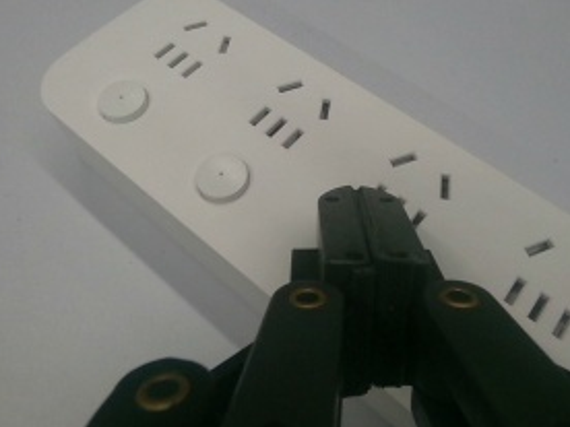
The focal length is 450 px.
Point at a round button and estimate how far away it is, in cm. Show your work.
Position in the image: (124, 95)
Edge pixels: (98, 102), (147, 102)
Size in the image = 147 − 98 = 49 px
Actual size ≈ 1.5 cm
Distance = focal length × actual size ÷ size in the image = 450 × 1.5 ÷ 49 = 13.8 cm
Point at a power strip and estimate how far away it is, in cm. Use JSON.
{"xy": [222, 124], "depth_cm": 13.1}
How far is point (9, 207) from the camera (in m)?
0.154
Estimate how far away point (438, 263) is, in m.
0.111
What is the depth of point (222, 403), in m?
0.061
